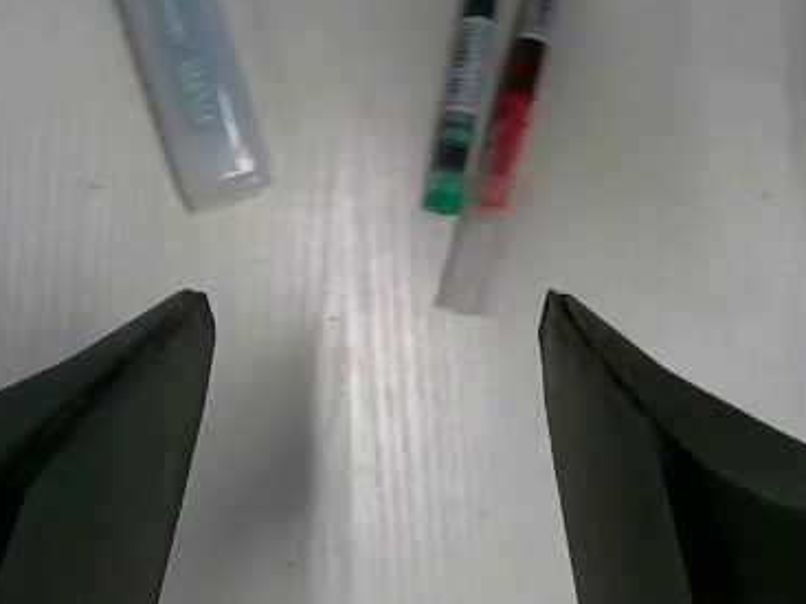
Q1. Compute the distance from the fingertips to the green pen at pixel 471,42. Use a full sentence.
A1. From the end effector fingertips to the green pen at pixel 471,42 it is 0.126 metres.

